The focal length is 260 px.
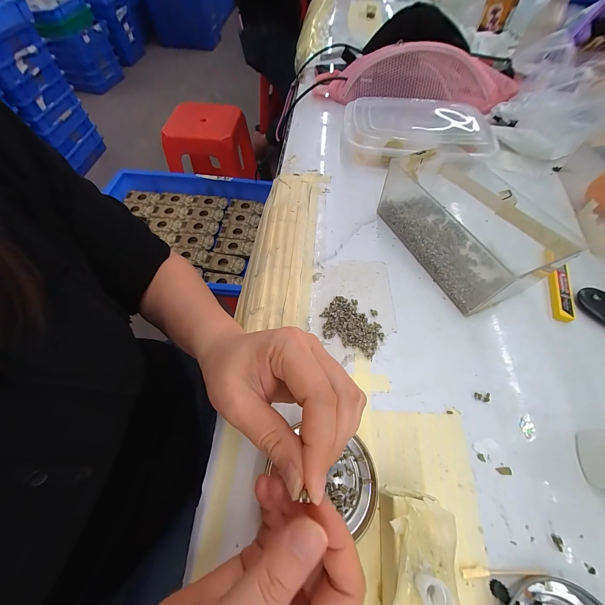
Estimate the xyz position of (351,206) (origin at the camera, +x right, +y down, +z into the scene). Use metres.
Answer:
(0.067, -0.132, 0.357)

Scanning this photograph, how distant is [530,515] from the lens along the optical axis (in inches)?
7.37

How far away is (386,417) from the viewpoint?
21.8 centimetres

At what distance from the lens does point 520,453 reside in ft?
0.678

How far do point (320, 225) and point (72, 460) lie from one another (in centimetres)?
31.1

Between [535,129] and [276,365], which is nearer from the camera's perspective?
[276,365]

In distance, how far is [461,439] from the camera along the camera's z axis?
0.210 meters

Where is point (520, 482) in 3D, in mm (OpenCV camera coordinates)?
(166, 137, 197)

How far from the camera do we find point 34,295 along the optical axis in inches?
5.47

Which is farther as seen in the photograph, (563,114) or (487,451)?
(563,114)

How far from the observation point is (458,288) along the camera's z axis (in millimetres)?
273

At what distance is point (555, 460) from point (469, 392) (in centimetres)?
7.5

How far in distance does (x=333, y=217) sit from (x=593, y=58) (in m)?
0.374

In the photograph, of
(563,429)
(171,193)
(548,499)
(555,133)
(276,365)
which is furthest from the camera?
(171,193)

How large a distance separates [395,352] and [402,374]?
21mm

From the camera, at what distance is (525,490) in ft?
0.638

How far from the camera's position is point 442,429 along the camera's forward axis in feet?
0.702

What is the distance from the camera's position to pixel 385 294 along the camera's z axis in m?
0.283

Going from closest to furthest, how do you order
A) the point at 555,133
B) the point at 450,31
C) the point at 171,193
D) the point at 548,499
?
1. the point at 548,499
2. the point at 555,133
3. the point at 450,31
4. the point at 171,193

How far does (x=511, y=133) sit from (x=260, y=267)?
48.1 cm

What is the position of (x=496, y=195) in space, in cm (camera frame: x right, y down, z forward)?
(20.8, -11.4, 27.7)

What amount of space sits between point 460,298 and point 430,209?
141 millimetres

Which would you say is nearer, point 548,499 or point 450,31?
point 548,499
